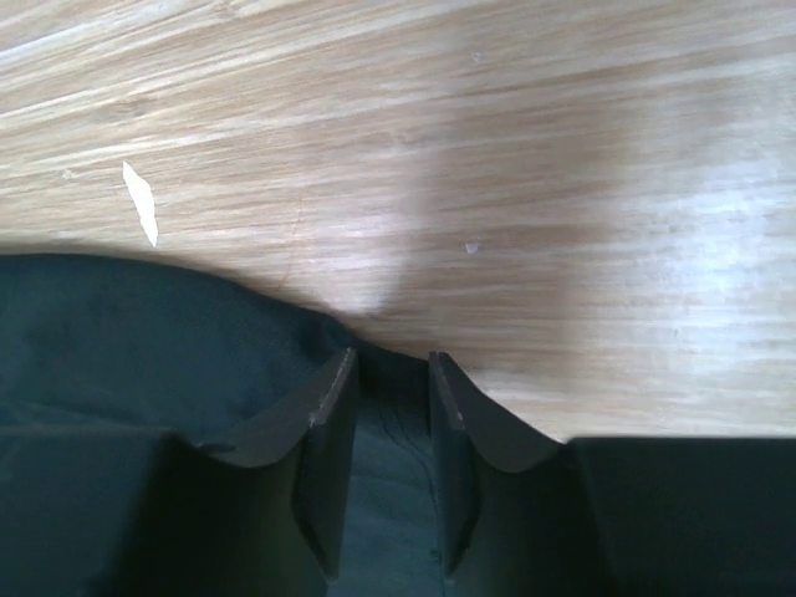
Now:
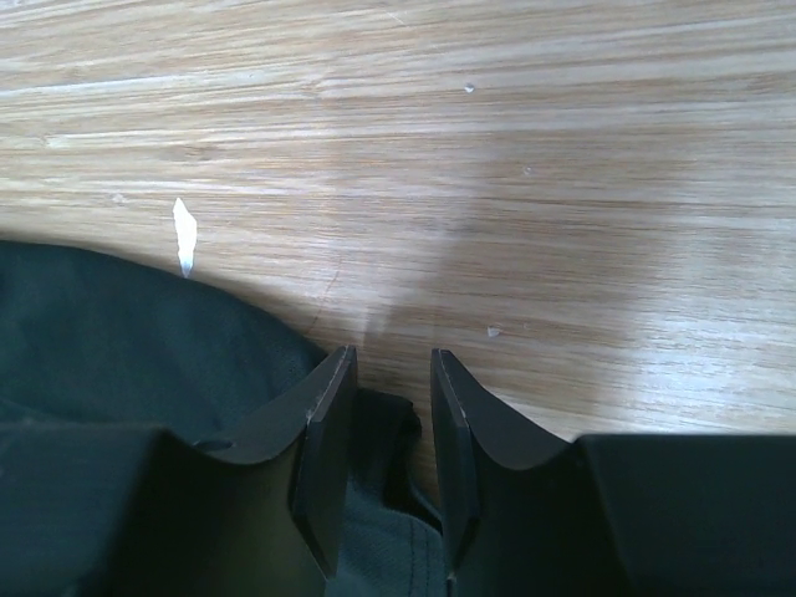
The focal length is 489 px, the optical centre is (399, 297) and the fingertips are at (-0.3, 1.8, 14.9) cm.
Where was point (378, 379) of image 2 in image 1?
[363, 317]
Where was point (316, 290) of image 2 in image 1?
[283, 235]
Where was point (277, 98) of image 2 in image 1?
[195, 28]
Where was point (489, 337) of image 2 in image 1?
[469, 254]
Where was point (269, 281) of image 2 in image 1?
[235, 234]
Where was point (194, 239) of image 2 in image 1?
[152, 203]
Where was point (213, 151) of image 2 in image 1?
[145, 103]
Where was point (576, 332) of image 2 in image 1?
[559, 233]
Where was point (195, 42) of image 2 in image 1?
out of view
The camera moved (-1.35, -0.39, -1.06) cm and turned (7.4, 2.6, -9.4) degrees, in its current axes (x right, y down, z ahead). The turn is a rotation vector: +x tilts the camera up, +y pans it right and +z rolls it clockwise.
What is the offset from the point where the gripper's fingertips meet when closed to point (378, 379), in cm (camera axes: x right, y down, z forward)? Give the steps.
In image 1: (363, 317)
Lens distortion: small
With the camera's turn undone = (363, 317) rotated by (-7.4, -2.6, 9.4) degrees = (332, 373)
Shift in x = 332 - 378 = -46 px
Pixels from centre = 332 - 399 = -67 px
Depth = (focal length * move right - pixels from centre * move ahead) / shift = (489 * (-1.35) - (-67) * (-1.06)) / (-46) = (-660.15 - 71.02) / (-46) = -731.17 / (-46) = 15.9 cm
Right of the camera = (x - centre x) * depth / focal length = (378 - 399) * 15.9 / 489 = -0.7 cm
Down from the camera = (y - centre y) * depth / focal length = (379 - 297) * 15.9 / 489 = 2.7 cm
Offset = (right, down, depth) - fingertips = (-0.7, 2.7, 15.9) - (-0.3, 1.8, 14.9) = (-0.4, 0.9, 1.0) cm
Would closing now pinch that exact spot? maybe
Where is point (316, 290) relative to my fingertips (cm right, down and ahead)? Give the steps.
In image 1: (283, 235)
Lens distortion: small
With the camera's turn undone = (283, 235) rotated by (-7.4, -2.6, 9.4) degrees = (267, 278)
Shift in x = 267 - 316 = -49 px
Pixels from centre = 267 - 399 = -132 px
Depth = (focal length * move right - pixels from centre * move ahead) / shift = (489 * (-1.35) - (-132) * (-1.06)) / (-49) = (-660.15 - 139.92) / (-49) = -800.07 / (-49) = 16.3 cm
Right of the camera = (x - centre x) * depth / focal length = (316 - 399) * 16.3 / 489 = -2.8 cm
Down from the camera = (y - centre y) * depth / focal length = (290 - 297) * 16.3 / 489 = -0.2 cm
Offset = (right, down, depth) - fingertips = (-2.8, -0.2, 16.3) - (-0.3, 1.8, 14.9) = (-2.5, -2.0, 1.4) cm
Would closing now pinch that exact spot? no
